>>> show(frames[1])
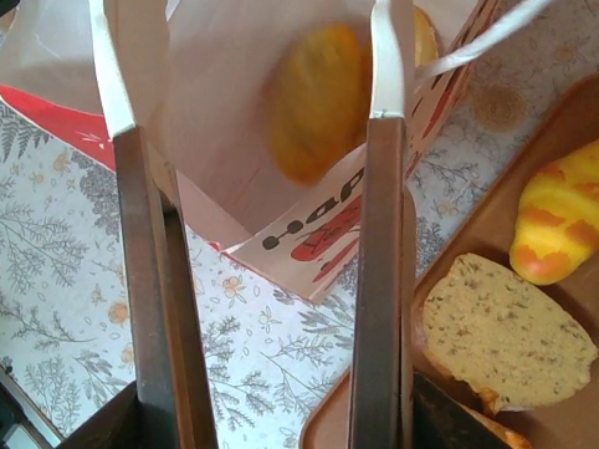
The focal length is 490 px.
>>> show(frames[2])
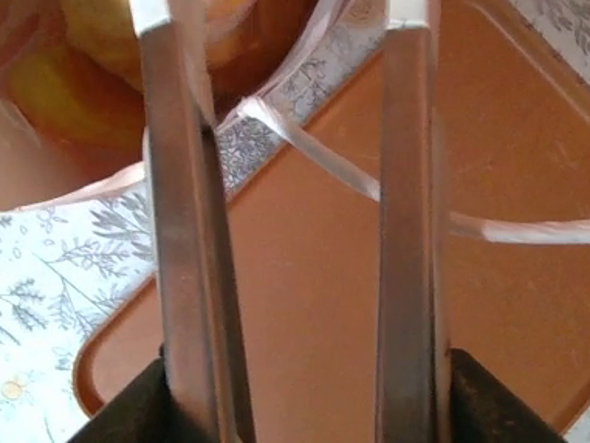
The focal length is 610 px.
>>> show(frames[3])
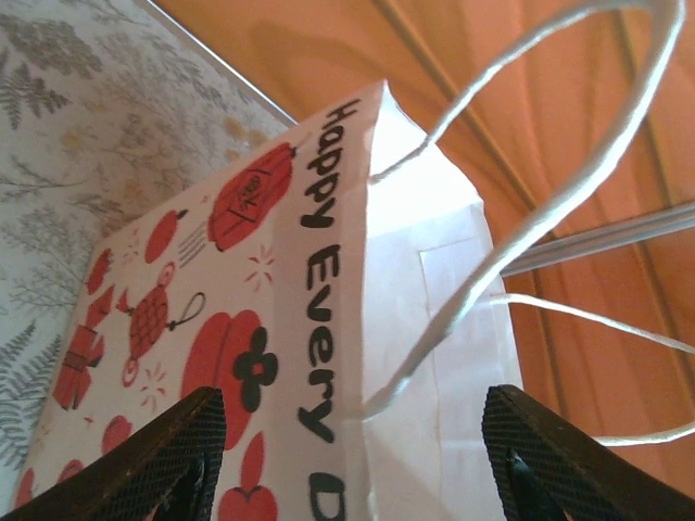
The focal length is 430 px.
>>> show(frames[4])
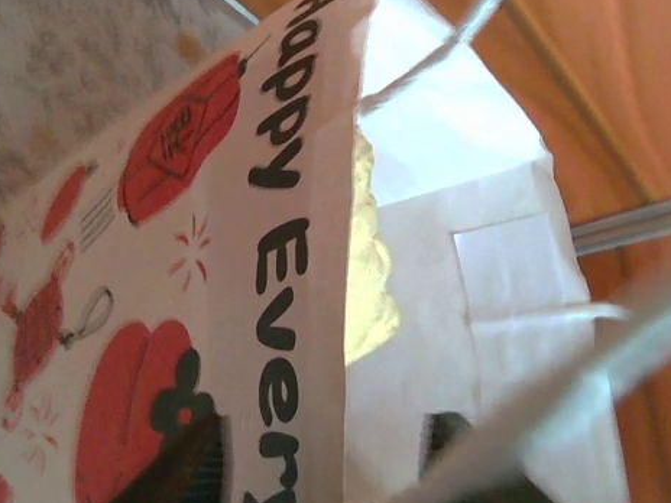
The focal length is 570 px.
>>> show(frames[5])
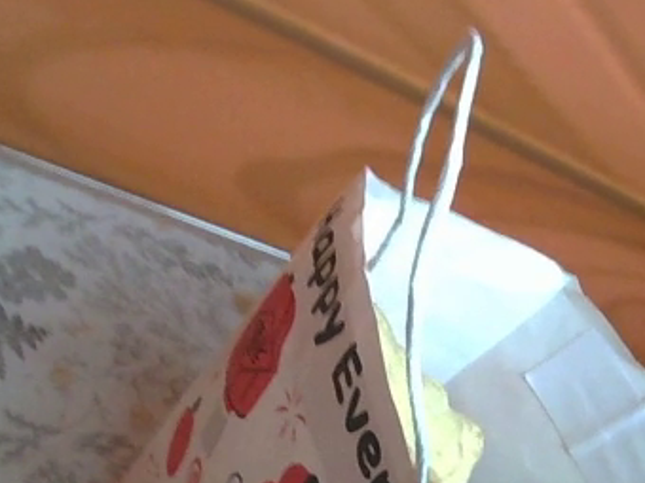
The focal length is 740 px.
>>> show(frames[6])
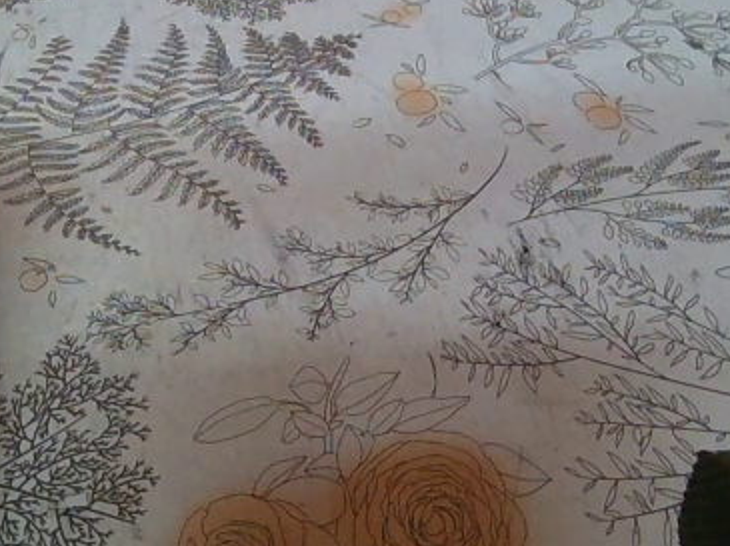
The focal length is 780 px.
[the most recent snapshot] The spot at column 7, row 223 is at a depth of 20.7 cm.
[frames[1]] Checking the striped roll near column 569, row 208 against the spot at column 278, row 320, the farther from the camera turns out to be the spot at column 278, row 320.
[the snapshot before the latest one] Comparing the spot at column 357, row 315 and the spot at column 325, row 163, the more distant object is the spot at column 325, row 163.
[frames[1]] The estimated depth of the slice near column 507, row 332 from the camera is 33.2 cm.
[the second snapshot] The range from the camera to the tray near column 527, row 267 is 41.3 cm.
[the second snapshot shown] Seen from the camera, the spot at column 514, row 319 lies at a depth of 41.3 cm.
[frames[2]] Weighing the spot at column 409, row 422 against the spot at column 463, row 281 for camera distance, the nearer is the spot at column 409, row 422.
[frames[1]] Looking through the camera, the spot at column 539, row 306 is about 33.2 cm away.
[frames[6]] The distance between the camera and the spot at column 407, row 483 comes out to 17.3 cm.
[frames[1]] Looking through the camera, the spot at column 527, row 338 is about 32.9 cm away.
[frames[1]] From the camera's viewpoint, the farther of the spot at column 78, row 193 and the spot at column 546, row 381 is the spot at column 78, row 193.
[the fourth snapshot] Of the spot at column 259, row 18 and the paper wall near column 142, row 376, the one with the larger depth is the spot at column 259, row 18.
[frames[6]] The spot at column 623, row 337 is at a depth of 19.7 cm.
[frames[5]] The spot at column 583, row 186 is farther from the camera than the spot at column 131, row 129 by 9.5 cm.
